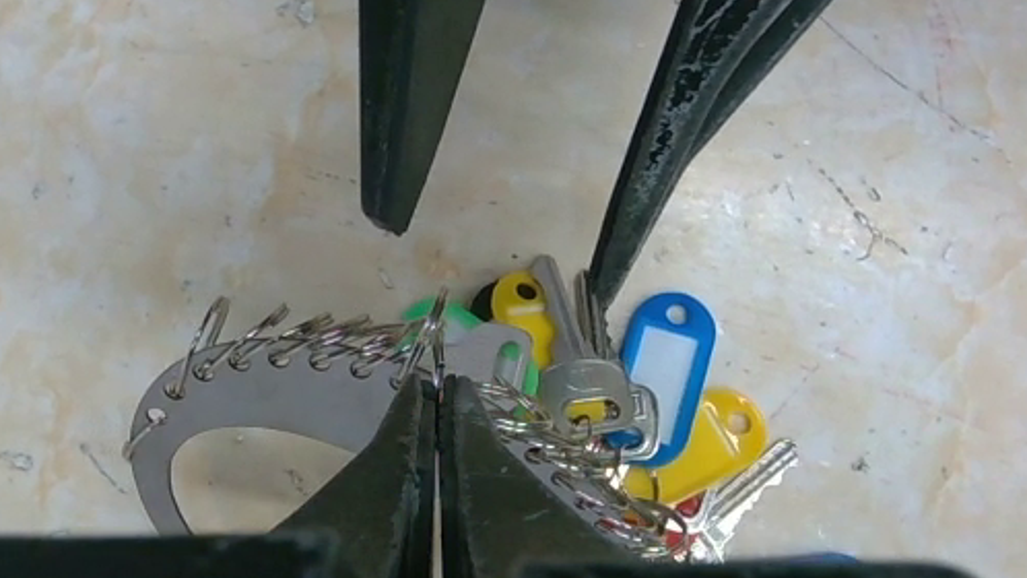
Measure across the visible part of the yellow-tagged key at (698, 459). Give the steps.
Real size ≈ 3.5 cm
Opposite edges: (661, 501), (751, 401)
Apparent size = √((751 - 661)² + (501 - 401)²) = 135 px
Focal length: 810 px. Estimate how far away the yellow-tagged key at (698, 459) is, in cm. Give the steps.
Distance from the camera = focal length · real size / apparent size = 810 · 3.5 / 135 = 21.0 cm
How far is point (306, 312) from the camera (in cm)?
22.7
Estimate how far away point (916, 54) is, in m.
0.23
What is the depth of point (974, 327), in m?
0.21
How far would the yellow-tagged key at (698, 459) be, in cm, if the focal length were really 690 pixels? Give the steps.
Distance from the camera = focal length · real size / apparent size = 690 · 3.5 / 135 = 17.9 cm
